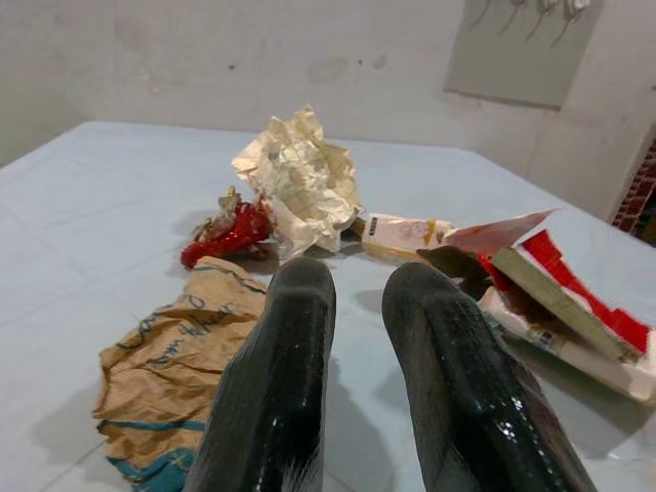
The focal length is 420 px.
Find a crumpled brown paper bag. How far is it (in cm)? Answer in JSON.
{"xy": [169, 363], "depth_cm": 17.4}
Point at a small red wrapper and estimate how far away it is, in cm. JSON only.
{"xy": [229, 235], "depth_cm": 30.8}
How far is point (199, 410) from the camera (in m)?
0.168
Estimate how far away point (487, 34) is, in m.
0.838
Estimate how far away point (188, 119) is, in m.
0.838
